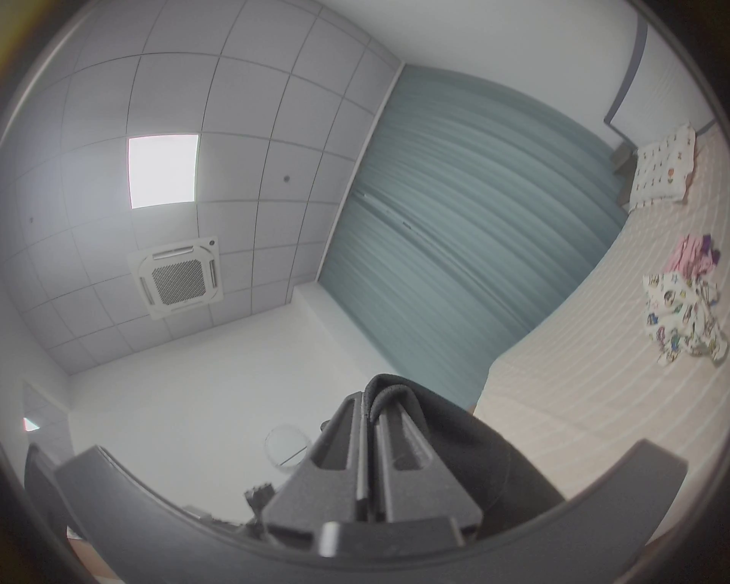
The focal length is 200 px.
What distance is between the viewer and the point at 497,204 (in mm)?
1414

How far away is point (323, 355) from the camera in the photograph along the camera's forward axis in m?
2.822

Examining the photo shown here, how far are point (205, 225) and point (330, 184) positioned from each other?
1494mm

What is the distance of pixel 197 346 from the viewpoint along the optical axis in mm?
2106

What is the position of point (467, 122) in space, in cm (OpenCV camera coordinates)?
(94.5, -156.9, 132.9)

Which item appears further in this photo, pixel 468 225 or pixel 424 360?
pixel 424 360

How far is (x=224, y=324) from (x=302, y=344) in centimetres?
120.9

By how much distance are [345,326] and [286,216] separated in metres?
1.723

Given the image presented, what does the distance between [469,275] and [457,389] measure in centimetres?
138.9

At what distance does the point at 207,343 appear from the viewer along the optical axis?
219.2cm

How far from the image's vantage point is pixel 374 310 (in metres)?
2.694

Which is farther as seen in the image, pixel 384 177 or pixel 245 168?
pixel 384 177

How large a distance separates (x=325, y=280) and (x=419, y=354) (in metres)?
1.885

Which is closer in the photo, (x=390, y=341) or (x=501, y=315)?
(x=501, y=315)

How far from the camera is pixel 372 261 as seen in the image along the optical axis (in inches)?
98.36

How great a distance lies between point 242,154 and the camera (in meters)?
1.330

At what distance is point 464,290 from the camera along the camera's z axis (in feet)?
5.941

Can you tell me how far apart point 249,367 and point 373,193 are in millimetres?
2704

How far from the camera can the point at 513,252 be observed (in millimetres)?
1428

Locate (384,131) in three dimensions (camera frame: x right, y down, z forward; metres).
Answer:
(0.229, -1.873, 1.898)

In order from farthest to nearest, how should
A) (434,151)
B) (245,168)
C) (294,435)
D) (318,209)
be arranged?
(318,209) → (294,435) → (434,151) → (245,168)

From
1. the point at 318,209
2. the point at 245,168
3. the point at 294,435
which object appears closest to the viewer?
the point at 245,168

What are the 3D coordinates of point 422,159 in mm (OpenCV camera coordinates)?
(591, -1355, 1730)
